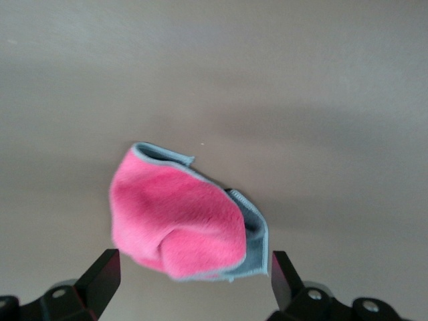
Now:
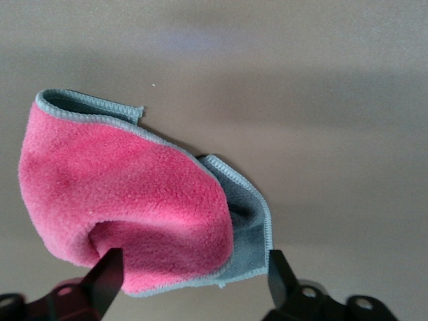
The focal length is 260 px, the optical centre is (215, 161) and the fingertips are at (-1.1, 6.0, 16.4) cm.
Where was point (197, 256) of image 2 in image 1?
[224, 255]
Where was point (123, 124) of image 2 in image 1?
[181, 167]
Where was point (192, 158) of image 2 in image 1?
[223, 191]
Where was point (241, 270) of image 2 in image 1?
[246, 269]
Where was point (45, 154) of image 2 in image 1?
[130, 183]
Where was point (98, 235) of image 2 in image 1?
[168, 237]
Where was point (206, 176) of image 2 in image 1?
[232, 204]
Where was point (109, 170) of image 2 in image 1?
[173, 196]
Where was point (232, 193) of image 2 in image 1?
[245, 215]
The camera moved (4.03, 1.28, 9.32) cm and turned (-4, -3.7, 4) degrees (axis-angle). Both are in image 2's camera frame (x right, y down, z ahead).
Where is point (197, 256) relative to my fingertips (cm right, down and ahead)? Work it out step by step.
Match in image 1: (224, 255)
Lens distortion: small
With the camera's turn undone = (224, 255) rotated by (4, 3.7, -4) degrees = (246, 234)
Parallax in x = 246 − 197 = 49 px
Pixels from centre = 246 − 215 = 31 px
Depth = (focal length × move right − pixels from centre × move ahead) ÷ parallax = (260 × 4.03 − 31 × 9.32) ÷ 49 = (1047.8 − 288.92) ÷ 49 = 758.88 ÷ 49 = 15.5 cm
Right of the camera = (x − centre x) × depth ÷ focal length = (197 − 215) × 15.5 ÷ 260 = -1.1 cm
Down from the camera = (y − centre y) × depth ÷ focal length = (256 − 161) × 15.5 ÷ 260 = 5.7 cm
Offset = (right, down, depth) − fingertips = (-1.1, 5.7, 15.5) − (-1.1, 6.0, 16.4) = (0.0, -0.3, -0.9) cm
Between the fingers? yes
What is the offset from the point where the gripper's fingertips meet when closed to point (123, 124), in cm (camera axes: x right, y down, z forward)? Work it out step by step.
Match in image 1: (181, 167)
Lens distortion: small
With the camera's turn undone = (181, 167) rotated by (4, 3.7, -4) degrees = (198, 151)
Parallax in x = 198 − 123 = 75 px
Pixels from centre = 198 − 215 = -17 px
Depth = (focal length × move right − pixels from centre × move ahead) ÷ parallax = (260 × 4.03 − (-17) × 9.32) ÷ 75 = (1047.8 − (-158.44)) ÷ 75 = 1206.24 ÷ 75 = 16.1 cm
Right of the camera = (x − centre x) × depth ÷ focal length = (123 − 215) × 16.1 ÷ 260 = -5.7 cm
Down from the camera = (y − centre y) × depth ÷ focal length = (124 − 161) × 16.1 ÷ 260 = -2.3 cm
Offset = (right, down, depth) − fingertips = (-5.7, -2.3, 16.1) − (-1.1, 6.0, 16.4) = (-4.6, -8.3, -0.3) cm
Between the fingers? no
